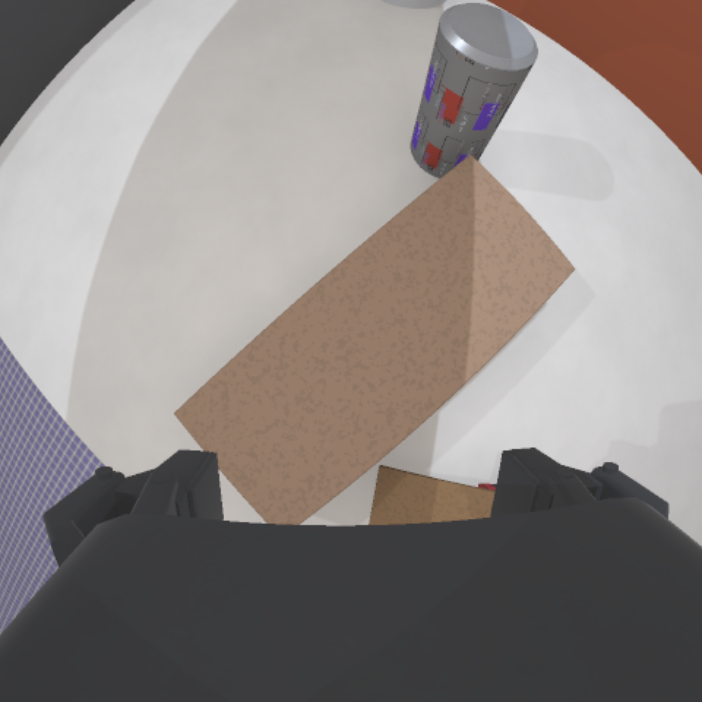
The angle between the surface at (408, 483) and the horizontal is 31 degrees.
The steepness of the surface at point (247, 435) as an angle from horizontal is 0 degrees.
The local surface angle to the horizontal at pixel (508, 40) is 0 degrees.
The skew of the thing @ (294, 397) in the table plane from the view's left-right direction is 42 degrees.
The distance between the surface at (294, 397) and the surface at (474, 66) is 20 cm.
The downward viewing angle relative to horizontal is 87 degrees.
